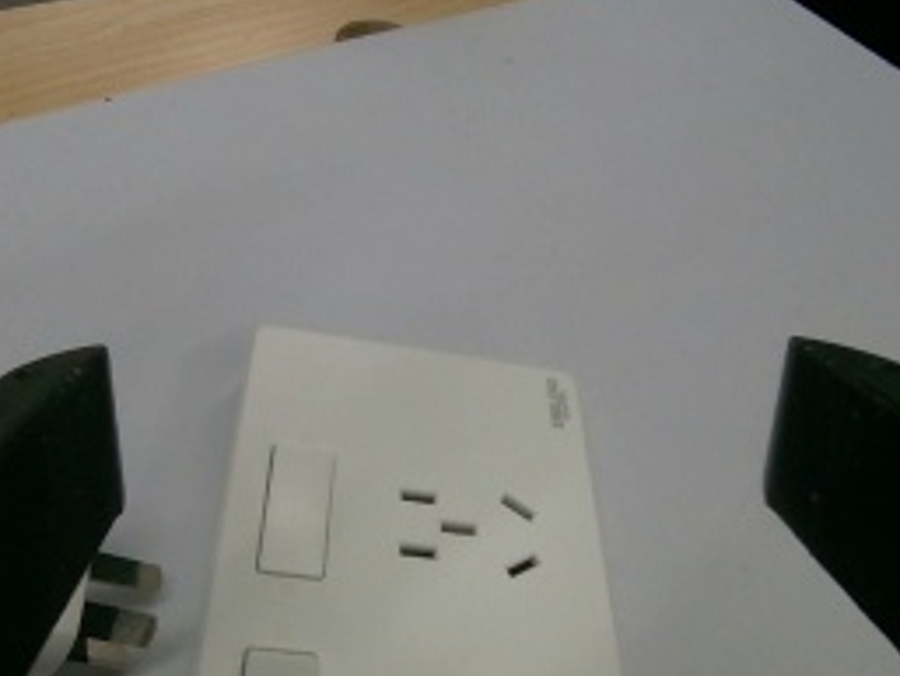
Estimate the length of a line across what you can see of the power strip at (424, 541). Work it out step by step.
Real size ≈ 8.3 cm
Endpoints: (222, 541), (597, 541)
Apparent size = 597 - 222 = 375 px
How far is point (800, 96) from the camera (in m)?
0.37
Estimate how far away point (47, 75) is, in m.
0.30
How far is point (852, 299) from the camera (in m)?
0.28
